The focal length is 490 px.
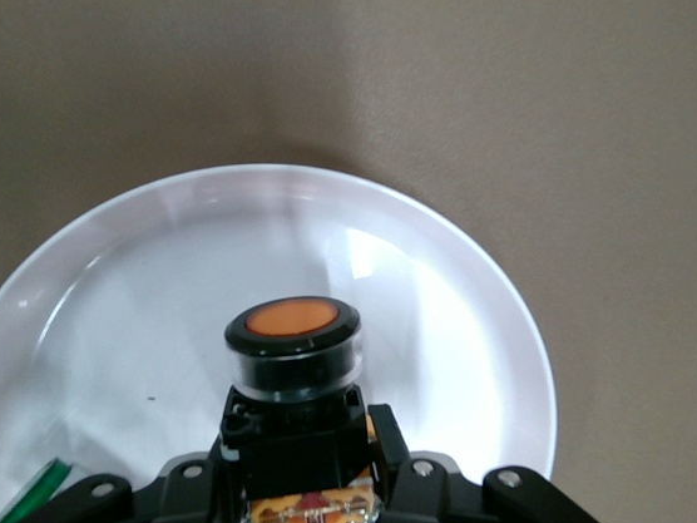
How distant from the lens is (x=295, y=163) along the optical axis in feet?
0.488

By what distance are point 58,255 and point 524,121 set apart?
14.5cm

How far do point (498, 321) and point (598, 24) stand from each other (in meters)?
0.099

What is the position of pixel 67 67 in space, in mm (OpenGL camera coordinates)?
(-79, 55, -134)

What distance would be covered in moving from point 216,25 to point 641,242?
156 mm

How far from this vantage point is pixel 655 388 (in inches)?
7.20

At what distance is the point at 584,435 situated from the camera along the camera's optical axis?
0.604 feet

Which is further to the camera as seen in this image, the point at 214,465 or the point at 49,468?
the point at 49,468

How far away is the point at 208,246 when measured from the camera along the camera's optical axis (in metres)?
0.145

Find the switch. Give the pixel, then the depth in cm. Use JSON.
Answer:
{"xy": [293, 350], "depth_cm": 11.7}

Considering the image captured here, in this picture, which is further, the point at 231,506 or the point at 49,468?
the point at 49,468

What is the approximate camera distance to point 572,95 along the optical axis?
15.4 centimetres

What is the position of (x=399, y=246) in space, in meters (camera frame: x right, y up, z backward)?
(0.016, 0.005, -0.150)

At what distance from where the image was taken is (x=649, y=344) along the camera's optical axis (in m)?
0.178

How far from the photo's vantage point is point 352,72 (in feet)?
0.473

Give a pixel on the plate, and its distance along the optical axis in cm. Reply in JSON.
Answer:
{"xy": [443, 275], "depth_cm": 15.4}

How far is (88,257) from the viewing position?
13.9 cm

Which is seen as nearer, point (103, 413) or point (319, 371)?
point (319, 371)

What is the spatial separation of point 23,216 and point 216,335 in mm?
67
